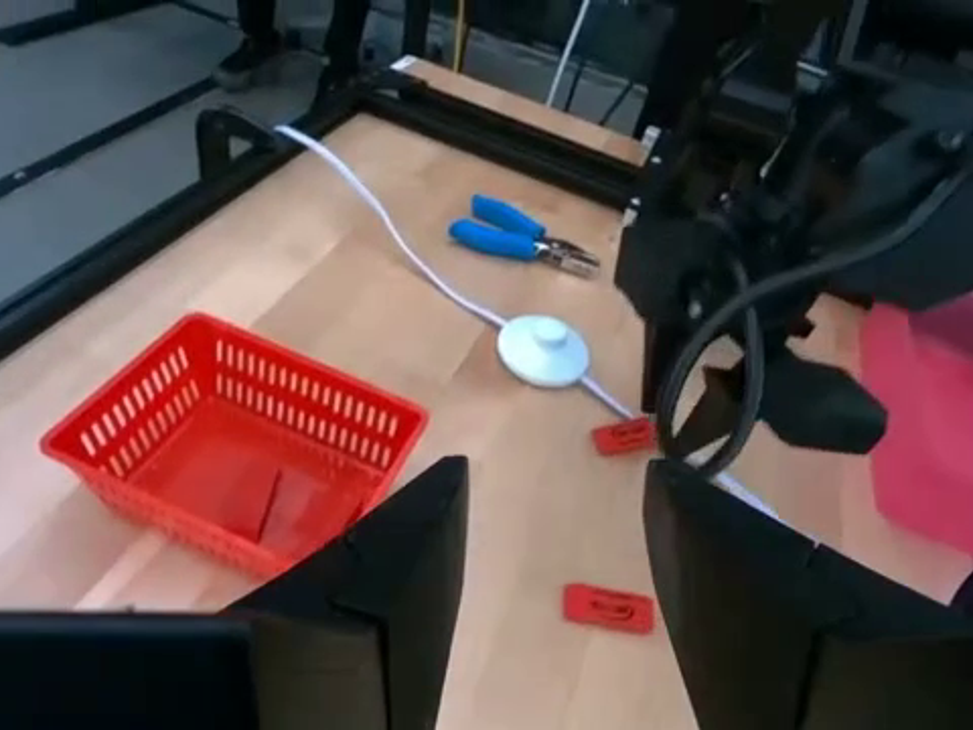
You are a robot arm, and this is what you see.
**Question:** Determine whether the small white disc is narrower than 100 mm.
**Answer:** yes

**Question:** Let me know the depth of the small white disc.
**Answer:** 490 mm

